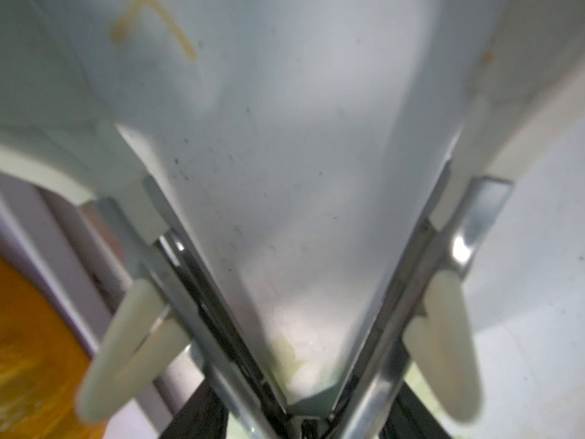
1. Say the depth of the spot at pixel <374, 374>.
Looks like 6.3 centimetres.
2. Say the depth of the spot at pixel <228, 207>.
Looks like 7.4 centimetres.
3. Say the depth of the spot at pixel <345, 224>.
Looks like 7.4 centimetres.
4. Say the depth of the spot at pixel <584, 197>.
Looks like 6.6 centimetres.
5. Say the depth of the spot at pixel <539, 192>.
Looks like 6.6 centimetres.
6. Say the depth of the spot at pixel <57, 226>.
Looks like 8.1 centimetres.
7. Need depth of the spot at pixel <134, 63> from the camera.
Depth: 6.3 centimetres.
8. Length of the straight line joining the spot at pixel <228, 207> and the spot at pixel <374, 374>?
Somewhere around 5.9 centimetres.
